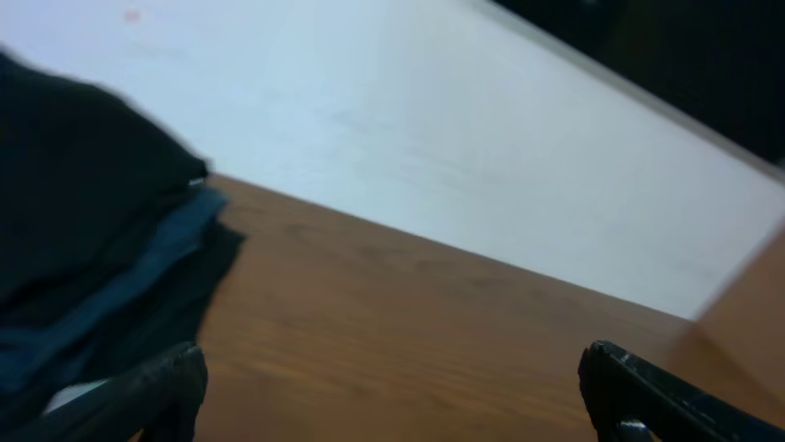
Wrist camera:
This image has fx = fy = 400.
Q: how far are the fingertips from the dark-blue garment at <31, 345>? Use cm. Roughly is fine. Write numbers in words. twenty-one centimetres
In gripper-forward terms, how far away is the dark fabric at <93, 165> from the tips? Use cm. Roughly is fine. Write numbers in words. eighteen centimetres
Relative to where the hand is now, is the dark fabric at <93, 165> left or right? left
